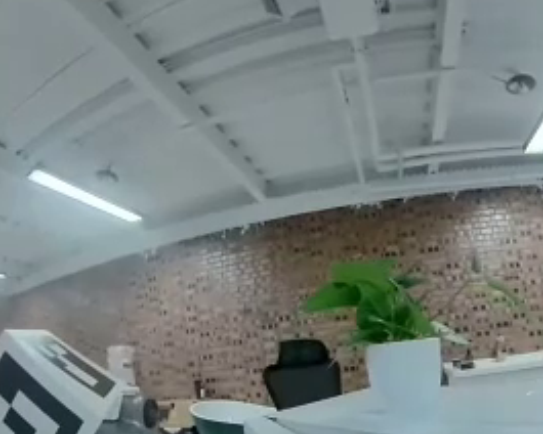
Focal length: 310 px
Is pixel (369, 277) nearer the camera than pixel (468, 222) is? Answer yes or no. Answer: Yes
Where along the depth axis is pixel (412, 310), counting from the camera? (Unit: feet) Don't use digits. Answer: One foot
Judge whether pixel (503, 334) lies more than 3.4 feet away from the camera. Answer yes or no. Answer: Yes
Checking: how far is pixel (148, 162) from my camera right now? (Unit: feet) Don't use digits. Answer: Ten feet
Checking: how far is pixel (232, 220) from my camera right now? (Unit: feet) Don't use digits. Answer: Twelve feet
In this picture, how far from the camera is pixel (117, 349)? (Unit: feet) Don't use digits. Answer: Eleven feet
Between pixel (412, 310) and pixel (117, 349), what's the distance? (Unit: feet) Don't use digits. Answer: Twelve feet
